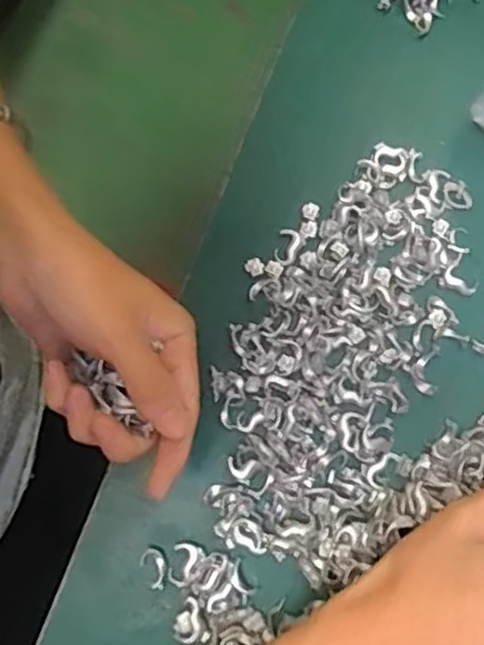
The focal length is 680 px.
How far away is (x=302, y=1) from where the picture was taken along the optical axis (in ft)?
1.272

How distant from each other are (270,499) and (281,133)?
0.647 ft

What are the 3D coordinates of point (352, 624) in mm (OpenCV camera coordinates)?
(44, 117, 281)

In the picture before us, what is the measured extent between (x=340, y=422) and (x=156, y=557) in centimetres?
11.1

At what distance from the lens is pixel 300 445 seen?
35.9cm

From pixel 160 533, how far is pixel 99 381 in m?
0.091

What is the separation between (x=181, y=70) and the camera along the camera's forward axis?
1173 millimetres

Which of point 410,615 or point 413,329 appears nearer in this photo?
point 410,615

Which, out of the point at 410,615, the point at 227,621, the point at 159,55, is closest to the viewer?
the point at 410,615

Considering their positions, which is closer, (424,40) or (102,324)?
(102,324)

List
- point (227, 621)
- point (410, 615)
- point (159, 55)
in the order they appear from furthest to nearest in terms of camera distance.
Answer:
point (159, 55) > point (227, 621) > point (410, 615)

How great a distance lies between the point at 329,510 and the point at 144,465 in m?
0.098

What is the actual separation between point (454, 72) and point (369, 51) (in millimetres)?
53

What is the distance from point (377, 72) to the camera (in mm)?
383

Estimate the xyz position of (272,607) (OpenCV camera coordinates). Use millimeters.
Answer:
(16, 137, 352)

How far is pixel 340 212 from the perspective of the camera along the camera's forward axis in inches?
14.56

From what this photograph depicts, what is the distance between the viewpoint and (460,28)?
1.262 feet

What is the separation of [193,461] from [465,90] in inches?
10.18

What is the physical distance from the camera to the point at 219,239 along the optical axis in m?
0.378

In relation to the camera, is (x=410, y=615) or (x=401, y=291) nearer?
(x=410, y=615)

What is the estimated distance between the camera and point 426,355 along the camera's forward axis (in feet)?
1.186

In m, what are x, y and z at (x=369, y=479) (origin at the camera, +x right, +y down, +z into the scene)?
(0.066, 0.079, 0.355)

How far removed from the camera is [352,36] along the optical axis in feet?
1.267
